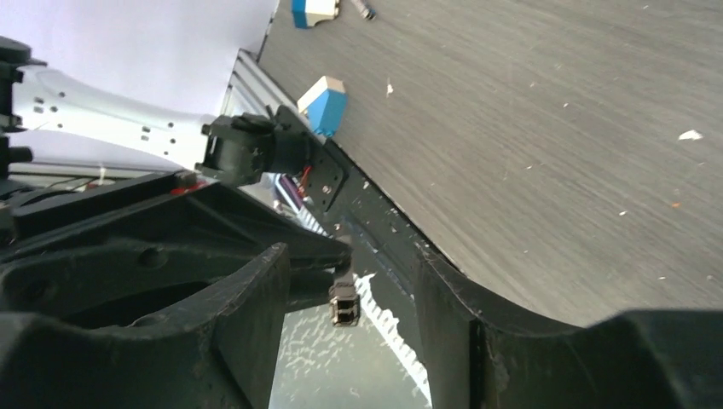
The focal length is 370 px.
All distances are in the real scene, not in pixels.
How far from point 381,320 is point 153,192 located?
1.052 ft

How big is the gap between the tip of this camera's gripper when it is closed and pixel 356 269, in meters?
0.321

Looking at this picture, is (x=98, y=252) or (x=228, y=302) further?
(x=98, y=252)

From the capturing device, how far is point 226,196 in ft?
0.613

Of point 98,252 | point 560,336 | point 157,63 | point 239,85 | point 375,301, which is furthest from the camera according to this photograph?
point 239,85

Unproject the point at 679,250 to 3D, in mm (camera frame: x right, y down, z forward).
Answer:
(214, 28, 242)

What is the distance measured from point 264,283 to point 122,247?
0.057m

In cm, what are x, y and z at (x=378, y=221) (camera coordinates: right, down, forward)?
(2.5, 1.4, 44.2)

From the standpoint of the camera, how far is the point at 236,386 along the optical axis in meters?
0.086

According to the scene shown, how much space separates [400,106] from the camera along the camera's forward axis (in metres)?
0.419

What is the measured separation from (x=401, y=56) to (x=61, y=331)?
430 millimetres

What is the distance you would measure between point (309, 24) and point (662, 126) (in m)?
0.440

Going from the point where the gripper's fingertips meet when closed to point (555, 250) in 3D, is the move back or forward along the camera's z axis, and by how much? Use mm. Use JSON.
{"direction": "forward", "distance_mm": 149}

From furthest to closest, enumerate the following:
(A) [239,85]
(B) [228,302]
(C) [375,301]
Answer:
(A) [239,85] > (C) [375,301] > (B) [228,302]

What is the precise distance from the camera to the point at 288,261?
151 mm

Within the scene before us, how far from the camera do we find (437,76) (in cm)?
38.2

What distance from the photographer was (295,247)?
16.1 centimetres

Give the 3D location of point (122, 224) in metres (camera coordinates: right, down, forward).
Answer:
(-0.091, 0.006, 0.141)

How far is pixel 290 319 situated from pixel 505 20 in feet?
1.576

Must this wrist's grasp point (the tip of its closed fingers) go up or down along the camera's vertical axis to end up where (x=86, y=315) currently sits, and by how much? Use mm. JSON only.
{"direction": "down", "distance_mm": 21}

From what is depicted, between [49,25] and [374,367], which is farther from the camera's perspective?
[49,25]

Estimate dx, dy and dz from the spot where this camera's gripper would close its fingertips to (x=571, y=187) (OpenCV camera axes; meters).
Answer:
(0.173, -0.035, 0.141)

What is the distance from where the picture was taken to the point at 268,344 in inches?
4.65

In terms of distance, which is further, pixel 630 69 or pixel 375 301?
pixel 375 301

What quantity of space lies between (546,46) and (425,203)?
0.177 meters

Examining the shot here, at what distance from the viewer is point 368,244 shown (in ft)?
1.479

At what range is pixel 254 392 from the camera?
3.96 inches
